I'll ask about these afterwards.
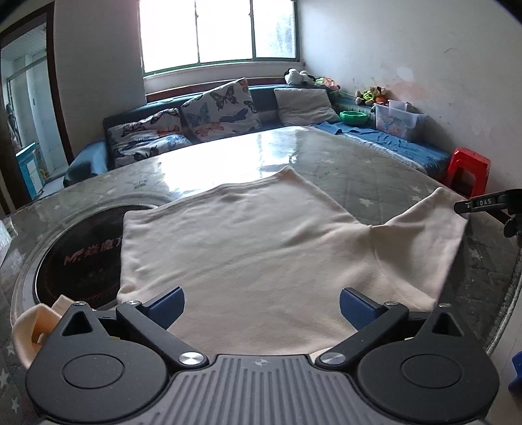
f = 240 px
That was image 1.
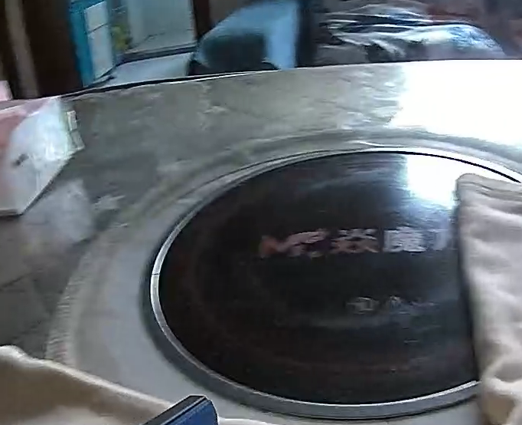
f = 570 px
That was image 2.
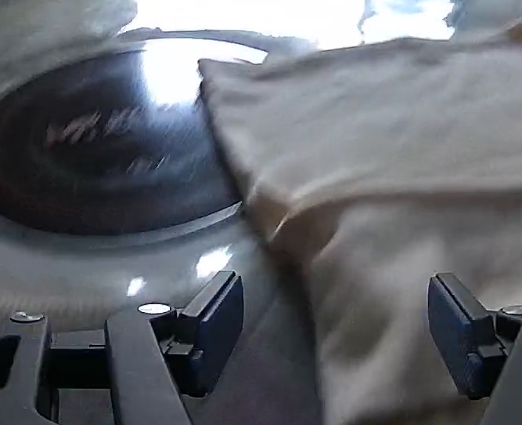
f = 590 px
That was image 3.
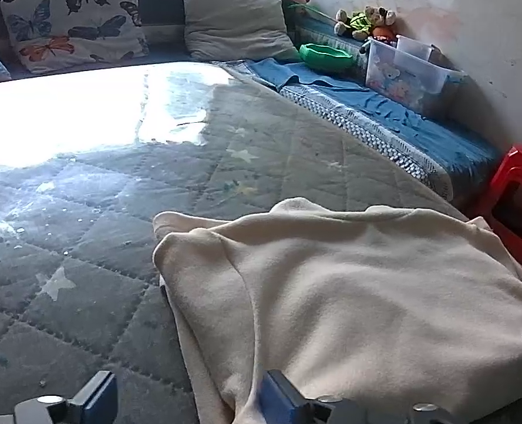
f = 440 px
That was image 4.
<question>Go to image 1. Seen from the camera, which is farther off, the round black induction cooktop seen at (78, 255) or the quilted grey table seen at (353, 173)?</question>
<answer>The quilted grey table is further.</answer>
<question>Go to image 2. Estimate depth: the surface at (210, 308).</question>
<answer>It's roughly 27.0 centimetres from the lens.</answer>
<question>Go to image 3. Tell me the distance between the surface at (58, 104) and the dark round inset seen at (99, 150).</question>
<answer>The distance is about 7.2 centimetres.</answer>
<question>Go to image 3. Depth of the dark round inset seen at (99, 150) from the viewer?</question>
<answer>Looks like 33.8 centimetres.</answer>
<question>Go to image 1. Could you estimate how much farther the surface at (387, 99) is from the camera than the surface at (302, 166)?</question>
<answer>Depth difference is 143.3 centimetres.</answer>
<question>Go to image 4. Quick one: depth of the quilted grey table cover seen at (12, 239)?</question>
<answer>The camera is 22.1 centimetres from the quilted grey table cover seen at (12, 239).</answer>
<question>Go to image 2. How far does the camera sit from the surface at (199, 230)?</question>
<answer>The camera is 33.5 centimetres from the surface at (199, 230).</answer>
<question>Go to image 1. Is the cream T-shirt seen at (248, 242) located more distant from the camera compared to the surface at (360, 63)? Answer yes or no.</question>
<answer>no</answer>
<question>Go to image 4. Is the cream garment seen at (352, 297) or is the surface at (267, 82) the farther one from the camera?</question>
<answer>The surface at (267, 82) is more distant.</answer>
